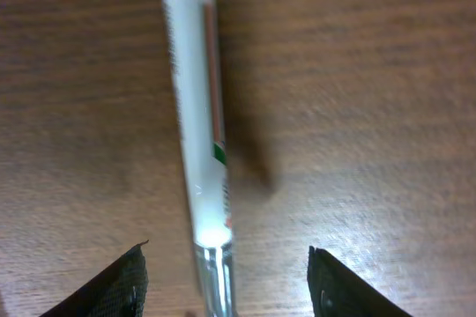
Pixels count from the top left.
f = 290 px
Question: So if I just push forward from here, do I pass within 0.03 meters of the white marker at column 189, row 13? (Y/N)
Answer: N

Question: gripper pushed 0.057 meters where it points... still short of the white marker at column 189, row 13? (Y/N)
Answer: N

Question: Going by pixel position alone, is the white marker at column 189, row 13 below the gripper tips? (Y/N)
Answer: N

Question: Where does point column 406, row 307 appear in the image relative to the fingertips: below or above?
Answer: below

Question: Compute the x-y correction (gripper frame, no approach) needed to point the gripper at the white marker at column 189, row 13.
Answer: 0.012 meters to the left and 0.075 meters up

